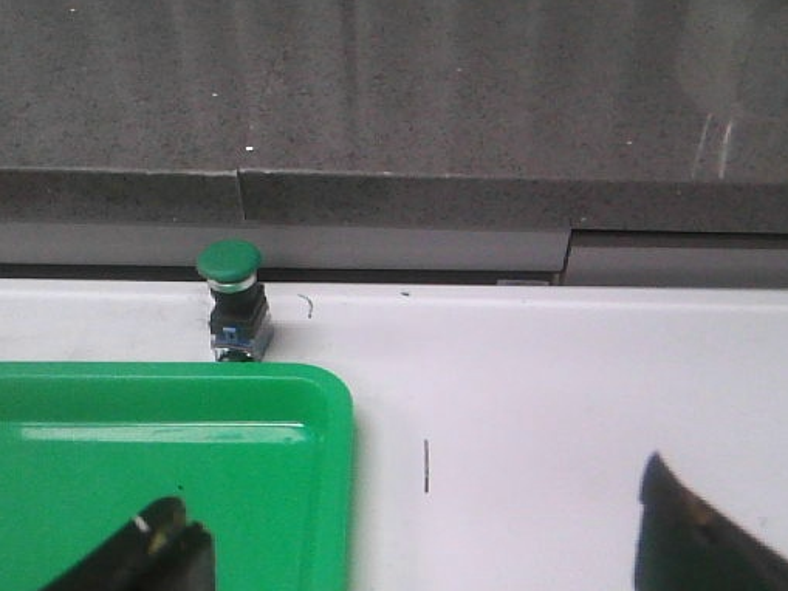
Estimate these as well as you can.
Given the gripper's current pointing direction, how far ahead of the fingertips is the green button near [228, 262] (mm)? 347 millimetres
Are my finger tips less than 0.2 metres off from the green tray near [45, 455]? No
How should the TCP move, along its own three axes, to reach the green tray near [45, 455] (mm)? Left 210 millimetres, down 146 millimetres, forward 288 millimetres
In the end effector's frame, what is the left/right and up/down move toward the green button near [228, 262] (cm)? Left 11.1 centimetres, down 4.7 centimetres
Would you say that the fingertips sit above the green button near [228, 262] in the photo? No
